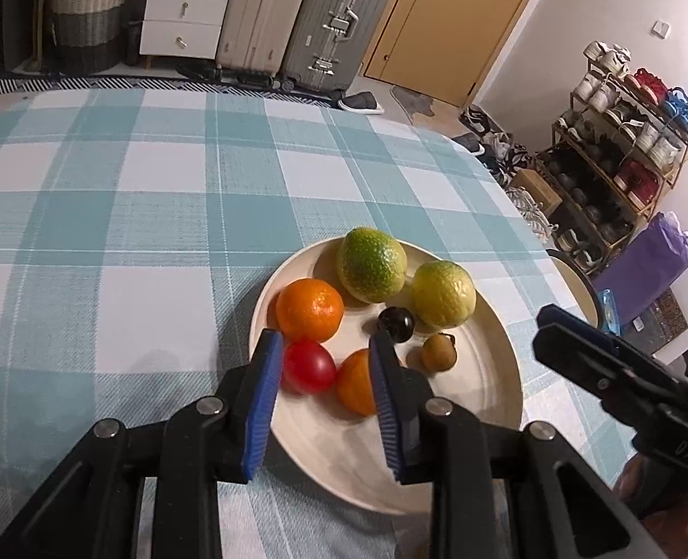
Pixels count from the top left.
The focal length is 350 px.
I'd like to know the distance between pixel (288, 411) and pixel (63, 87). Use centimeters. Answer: 175 centimeters
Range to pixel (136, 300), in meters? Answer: 0.21 meters
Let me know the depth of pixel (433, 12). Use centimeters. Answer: 181 centimeters
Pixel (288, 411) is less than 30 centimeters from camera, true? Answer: yes
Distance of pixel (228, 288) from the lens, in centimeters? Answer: 25 centimeters
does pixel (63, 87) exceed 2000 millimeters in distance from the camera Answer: no
